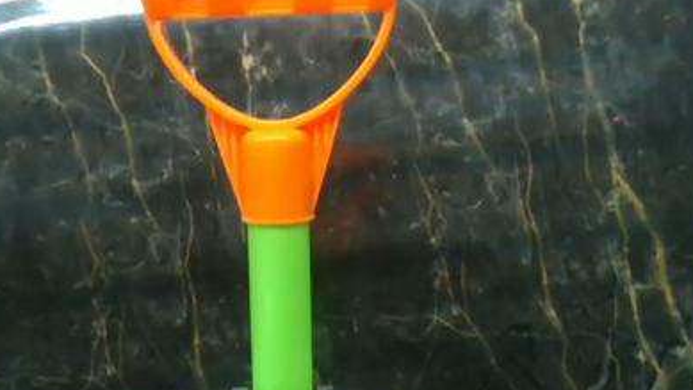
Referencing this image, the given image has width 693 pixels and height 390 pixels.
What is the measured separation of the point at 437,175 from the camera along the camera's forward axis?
0.346m

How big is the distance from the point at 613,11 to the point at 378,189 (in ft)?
0.422

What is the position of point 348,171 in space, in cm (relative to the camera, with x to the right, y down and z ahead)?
(0.1, -1.0, 34.8)

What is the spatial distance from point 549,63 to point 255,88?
5.05 inches

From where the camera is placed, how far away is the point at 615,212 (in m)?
0.342

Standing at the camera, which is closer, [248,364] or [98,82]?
[248,364]

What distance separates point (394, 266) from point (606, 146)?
102 mm

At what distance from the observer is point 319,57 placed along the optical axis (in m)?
0.357

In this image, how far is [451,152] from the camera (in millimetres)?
348

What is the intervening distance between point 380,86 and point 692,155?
0.132 meters

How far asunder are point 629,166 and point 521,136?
0.046 m

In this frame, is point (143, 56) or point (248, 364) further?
point (143, 56)

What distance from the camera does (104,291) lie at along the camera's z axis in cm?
34.1

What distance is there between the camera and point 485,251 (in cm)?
34.0

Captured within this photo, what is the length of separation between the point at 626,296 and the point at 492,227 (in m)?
0.059

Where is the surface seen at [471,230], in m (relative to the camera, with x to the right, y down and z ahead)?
(0.052, 0.015, 0.342)

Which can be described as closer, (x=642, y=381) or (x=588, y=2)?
(x=642, y=381)

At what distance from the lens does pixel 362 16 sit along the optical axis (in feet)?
1.182

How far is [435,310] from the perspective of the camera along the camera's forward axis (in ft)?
1.103

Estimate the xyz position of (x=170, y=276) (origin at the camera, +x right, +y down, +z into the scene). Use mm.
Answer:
(-76, 35, 341)

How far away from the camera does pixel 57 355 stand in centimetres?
33.7
